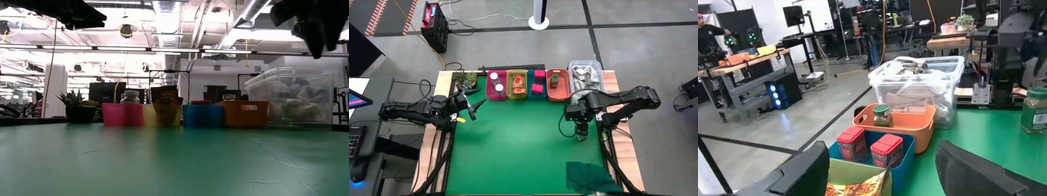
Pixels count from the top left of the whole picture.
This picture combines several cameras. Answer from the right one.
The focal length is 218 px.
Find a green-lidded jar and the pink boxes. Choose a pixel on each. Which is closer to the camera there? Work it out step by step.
Green-lidded jar: at (1036, 111), depth ≈ 49.9 cm
Pink boxes: at (888, 151), depth ≈ 43.9 cm
Compare the depths: 43.9 < 49.9
Closer to the camera: pink boxes
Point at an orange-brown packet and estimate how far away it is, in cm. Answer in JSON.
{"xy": [854, 192], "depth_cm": 40.6}
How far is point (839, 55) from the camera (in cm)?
544.5
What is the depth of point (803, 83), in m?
4.207
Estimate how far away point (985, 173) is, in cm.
7.0
